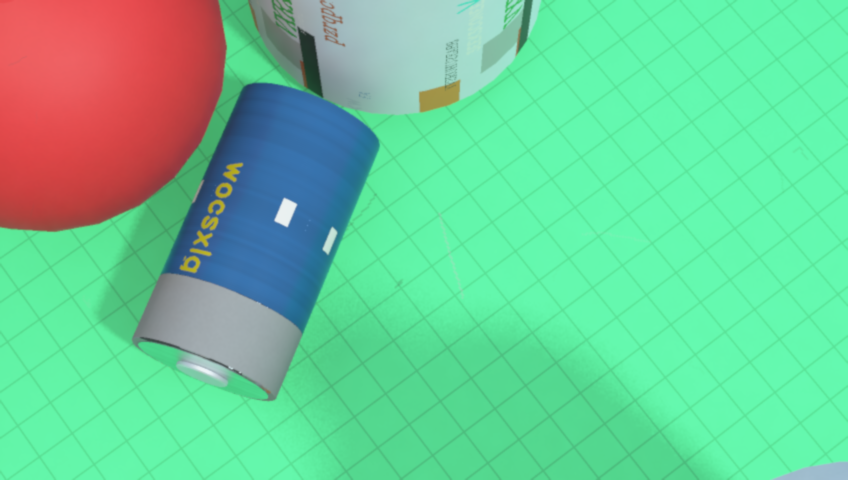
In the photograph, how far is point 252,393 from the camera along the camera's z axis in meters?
0.384

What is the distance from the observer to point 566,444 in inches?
15.48

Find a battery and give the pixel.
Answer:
(258,241)

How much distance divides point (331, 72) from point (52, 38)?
0.226ft

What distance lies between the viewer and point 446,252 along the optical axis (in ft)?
1.330

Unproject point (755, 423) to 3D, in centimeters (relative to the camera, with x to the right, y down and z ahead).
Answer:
(7.3, 4.0, 39.4)

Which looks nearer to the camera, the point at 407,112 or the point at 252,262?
the point at 252,262

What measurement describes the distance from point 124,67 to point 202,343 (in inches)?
2.29

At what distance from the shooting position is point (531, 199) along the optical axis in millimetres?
409

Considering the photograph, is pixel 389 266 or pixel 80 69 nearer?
pixel 80 69

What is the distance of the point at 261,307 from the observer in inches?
14.58

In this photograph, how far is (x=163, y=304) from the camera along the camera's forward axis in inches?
14.65

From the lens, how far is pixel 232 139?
0.383 metres

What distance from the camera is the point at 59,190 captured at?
359 mm

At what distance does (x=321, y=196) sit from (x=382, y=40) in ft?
0.118

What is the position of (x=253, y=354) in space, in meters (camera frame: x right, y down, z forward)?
(-0.035, 0.023, 0.369)

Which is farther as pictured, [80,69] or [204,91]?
[204,91]
